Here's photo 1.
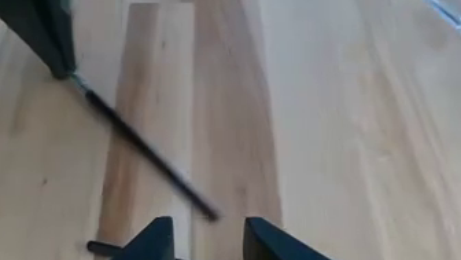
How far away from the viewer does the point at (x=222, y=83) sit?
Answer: 10.4 inches
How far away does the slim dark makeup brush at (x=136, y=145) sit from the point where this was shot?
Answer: 9.2 inches
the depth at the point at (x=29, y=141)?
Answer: 9.0 inches
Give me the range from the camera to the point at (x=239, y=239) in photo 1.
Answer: 8.1 inches
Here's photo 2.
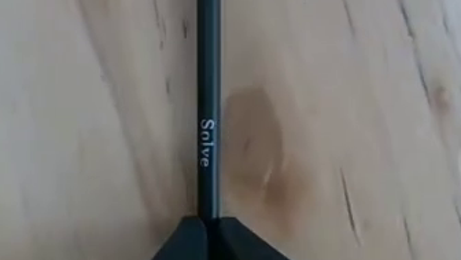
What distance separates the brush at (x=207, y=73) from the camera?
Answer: 3.8 inches
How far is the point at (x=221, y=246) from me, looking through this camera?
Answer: 3.5 inches
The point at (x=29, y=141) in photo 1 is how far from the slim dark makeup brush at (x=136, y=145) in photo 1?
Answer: 2.3 inches
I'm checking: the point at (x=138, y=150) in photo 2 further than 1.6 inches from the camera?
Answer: yep
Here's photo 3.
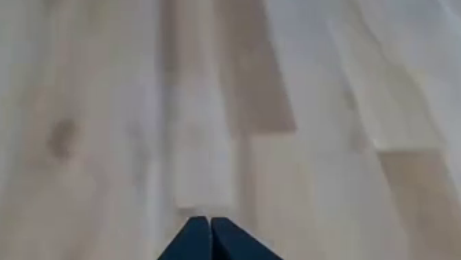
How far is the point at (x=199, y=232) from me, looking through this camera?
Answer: 3.6 inches
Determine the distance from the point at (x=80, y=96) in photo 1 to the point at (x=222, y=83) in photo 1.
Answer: 3.3 inches
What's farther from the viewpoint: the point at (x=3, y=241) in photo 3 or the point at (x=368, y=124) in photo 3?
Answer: the point at (x=368, y=124) in photo 3
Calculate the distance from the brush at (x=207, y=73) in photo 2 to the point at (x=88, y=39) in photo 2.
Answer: 1.1 inches
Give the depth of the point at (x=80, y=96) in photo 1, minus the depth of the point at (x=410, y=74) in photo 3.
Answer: -2.9 inches
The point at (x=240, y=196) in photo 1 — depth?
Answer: 8.7 inches
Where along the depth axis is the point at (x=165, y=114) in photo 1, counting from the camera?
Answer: 9.7 inches
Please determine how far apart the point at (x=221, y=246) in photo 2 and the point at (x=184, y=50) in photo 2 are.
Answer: 1.7 inches
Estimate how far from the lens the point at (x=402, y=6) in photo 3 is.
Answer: 14.7 inches
